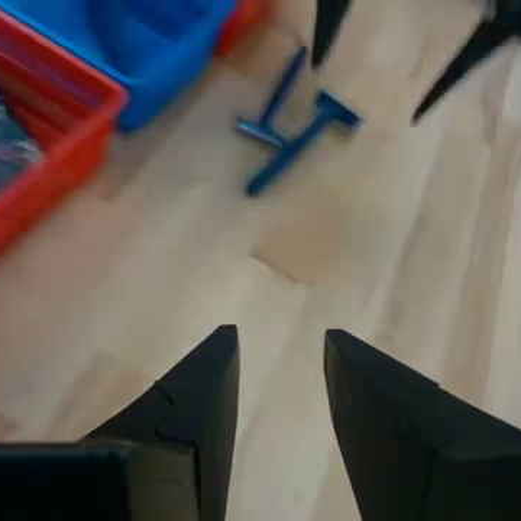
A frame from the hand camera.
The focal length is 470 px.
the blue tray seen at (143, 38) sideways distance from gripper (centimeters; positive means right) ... -8.5
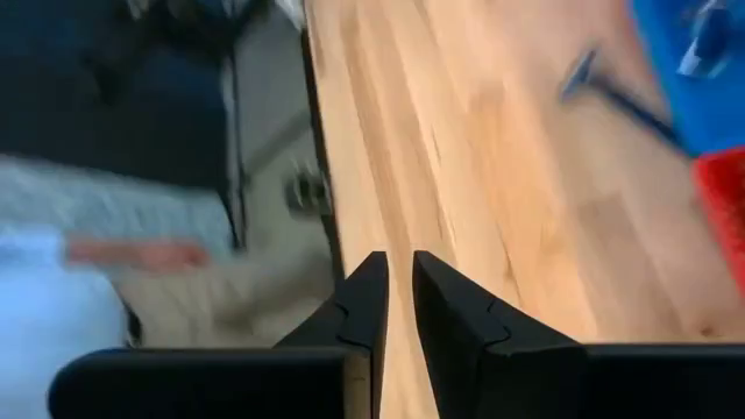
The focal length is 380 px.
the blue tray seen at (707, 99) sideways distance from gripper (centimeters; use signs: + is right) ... 19.0
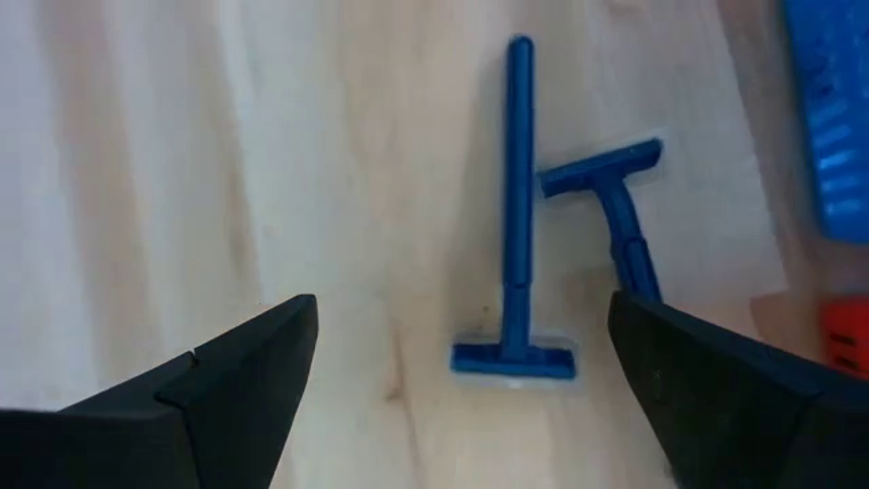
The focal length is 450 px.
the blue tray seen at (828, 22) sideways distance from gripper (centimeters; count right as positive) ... 10.2
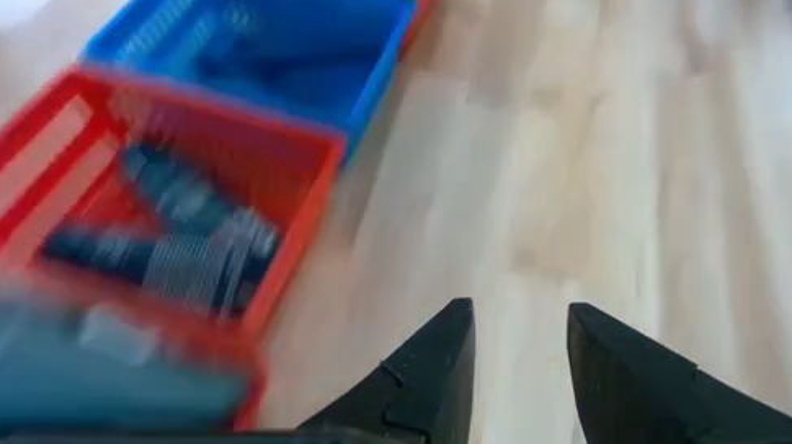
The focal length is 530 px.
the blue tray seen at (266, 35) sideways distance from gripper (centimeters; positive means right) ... -15.4
